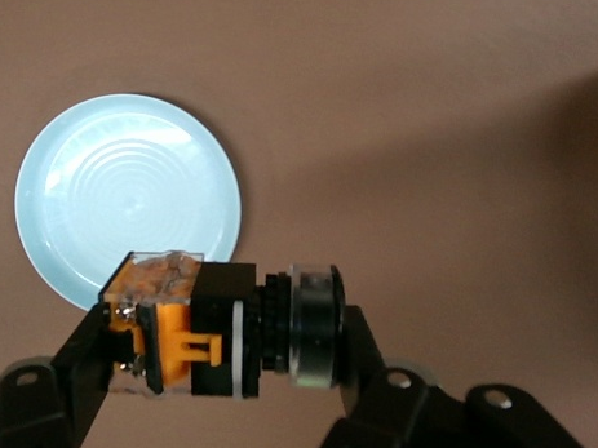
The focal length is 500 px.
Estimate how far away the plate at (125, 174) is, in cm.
41.4
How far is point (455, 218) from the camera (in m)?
0.41
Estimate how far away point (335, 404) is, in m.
0.43
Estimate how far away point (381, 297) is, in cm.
42.1
